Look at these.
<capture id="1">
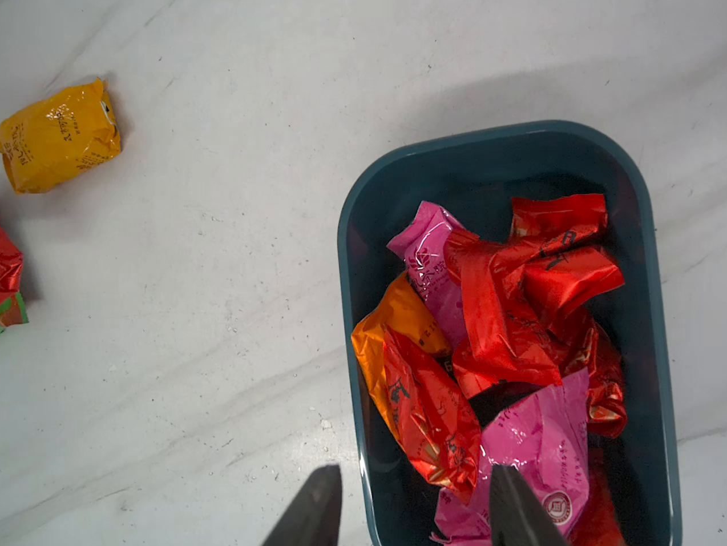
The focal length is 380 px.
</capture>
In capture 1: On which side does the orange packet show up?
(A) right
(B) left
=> B
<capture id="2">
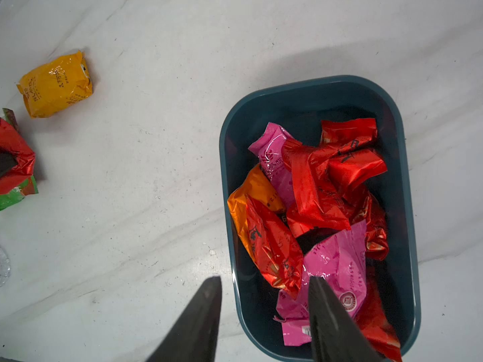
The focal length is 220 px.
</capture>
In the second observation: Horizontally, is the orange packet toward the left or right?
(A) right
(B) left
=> B
